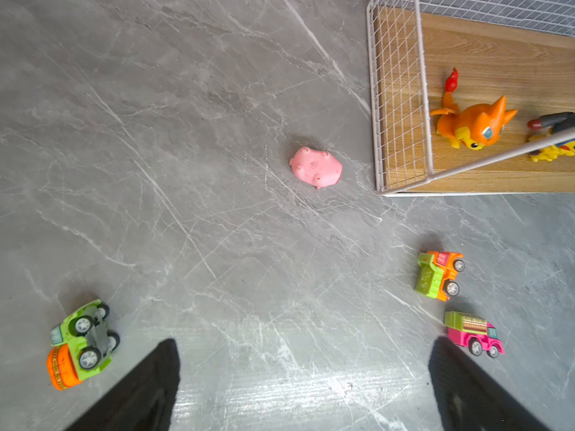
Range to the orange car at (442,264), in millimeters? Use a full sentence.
The camera sees the orange car at (442,264) at a depth of 269 mm.
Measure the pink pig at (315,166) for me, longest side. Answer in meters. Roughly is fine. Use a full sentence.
The true length of the pink pig at (315,166), not its pixel size, is 0.05 m.
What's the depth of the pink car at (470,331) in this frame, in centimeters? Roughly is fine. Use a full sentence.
The depth of the pink car at (470,331) is 27 cm.
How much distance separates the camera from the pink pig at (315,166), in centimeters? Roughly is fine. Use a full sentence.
In this image, the depth of the pink pig at (315,166) is roughly 25 cm.
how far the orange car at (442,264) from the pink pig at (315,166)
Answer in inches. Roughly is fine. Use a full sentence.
The vector from the orange car at (442,264) to the pink pig at (315,166) has a length of 6 in.
